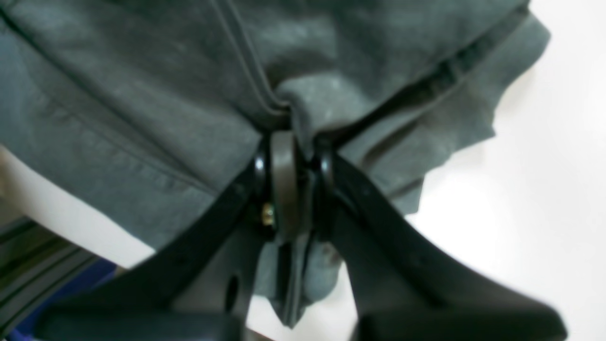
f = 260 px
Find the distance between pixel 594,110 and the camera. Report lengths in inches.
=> 4.5 in.
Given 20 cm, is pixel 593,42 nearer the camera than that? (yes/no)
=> Yes.
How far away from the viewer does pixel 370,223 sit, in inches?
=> 2.6 in.
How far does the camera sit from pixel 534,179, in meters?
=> 0.121 m.
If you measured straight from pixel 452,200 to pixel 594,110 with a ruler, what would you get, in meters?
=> 0.072 m.
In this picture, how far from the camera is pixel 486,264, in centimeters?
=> 13.3 cm.
